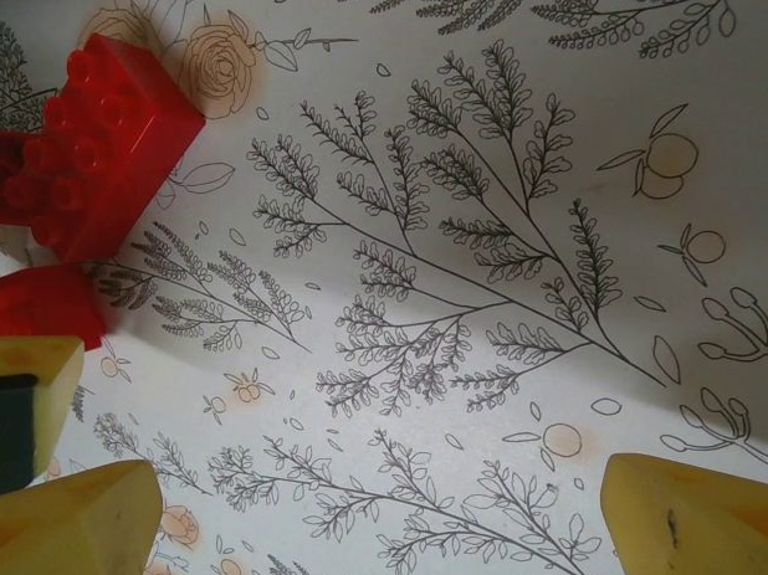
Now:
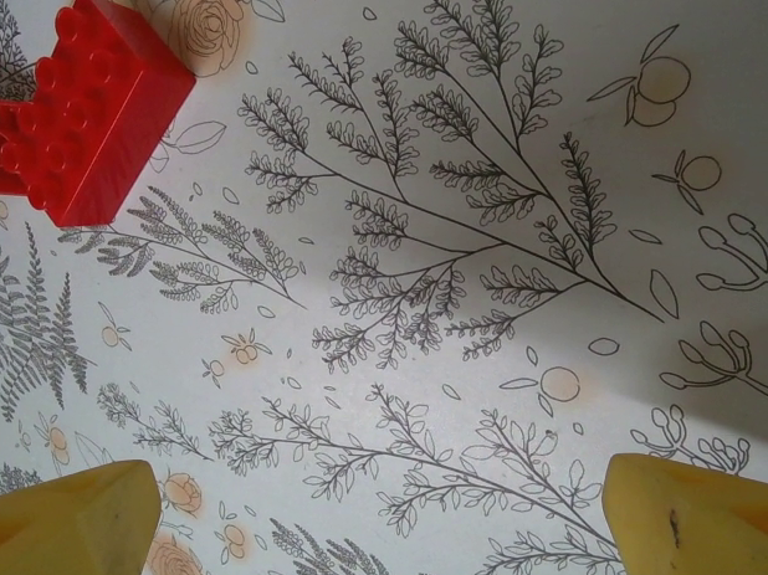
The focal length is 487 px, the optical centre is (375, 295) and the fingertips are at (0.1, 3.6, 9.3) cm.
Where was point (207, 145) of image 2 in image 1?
[215, 186]
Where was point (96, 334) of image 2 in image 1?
[95, 364]
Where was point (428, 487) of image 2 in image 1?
[428, 532]
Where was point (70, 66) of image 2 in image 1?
[80, 108]
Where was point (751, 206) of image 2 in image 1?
[752, 282]
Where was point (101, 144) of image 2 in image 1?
[109, 186]
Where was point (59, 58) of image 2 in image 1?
[68, 100]
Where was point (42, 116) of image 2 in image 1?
[50, 154]
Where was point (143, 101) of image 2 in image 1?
[152, 143]
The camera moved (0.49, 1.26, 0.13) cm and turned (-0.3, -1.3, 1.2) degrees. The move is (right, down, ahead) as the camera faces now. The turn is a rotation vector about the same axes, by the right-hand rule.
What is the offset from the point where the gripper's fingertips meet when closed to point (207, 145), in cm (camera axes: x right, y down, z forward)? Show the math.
Match in image 1: (215, 186)
Lens distortion: small
Without the rotation = (215, 186) rotated by (0.3, 1.3, -1.2) degrees = (225, 187)
Shift in y = 187 - 145 = 42 px
Pixels from centre = 187 - 295 = -108 px
Depth = (focal length * move down - pixels from centre * move ahead) / shift = (487 * 1.26 - (-108) * 0.13) / 42 = (613.62 - (-14.04)) / 42 = 627.66 / 42 = 14.9 cm
Right of the camera = (x - centre x) * depth / focal length = (207 - 375) * 14.9 / 487 = -5.1 cm
Down from the camera = (y - centre y) * depth / focal length = (145 - 295) * 14.9 / 487 = -4.6 cm
Offset = (right, down, depth) - fingertips = (-5.1, -4.6, 14.9) - (0.1, 3.6, 9.3) = (-5.2, -8.2, 5.6) cm
Between the fingers? no
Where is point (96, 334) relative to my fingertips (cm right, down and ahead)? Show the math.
Match in image 1: (95, 364)
Lens distortion: small
Without the rotation = (95, 364) rotated by (0.3, 1.3, -1.2) degrees = (111, 366)
Shift in y = 366 - 334 = 32 px
Pixels from centre = 366 - 295 = 71 px
Depth = (focal length * move down - pixels from centre * move ahead) / shift = (487 * 1.26 - 71 * 0.13) / 32 = (613.62 - 9.23) / 32 = 604.39 / 32 = 18.9 cm
Right of the camera ~ -11.0 cm
Down from the camera ~ 1.6 cm
Offset = (right, down, depth) - fingertips = (-11.0, 1.6, 18.9) - (0.1, 3.6, 9.3) = (-11.1, -2.0, 9.6) cm
Between the fingers? no
